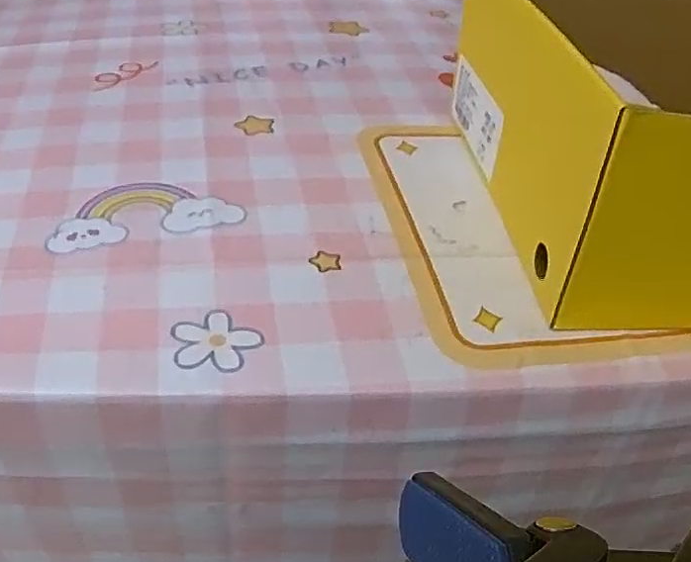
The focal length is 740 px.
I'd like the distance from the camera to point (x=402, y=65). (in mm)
556 mm

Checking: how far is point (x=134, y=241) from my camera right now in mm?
358 mm

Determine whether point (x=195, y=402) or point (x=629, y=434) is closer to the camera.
Point (x=195, y=402)

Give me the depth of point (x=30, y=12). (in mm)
611 mm

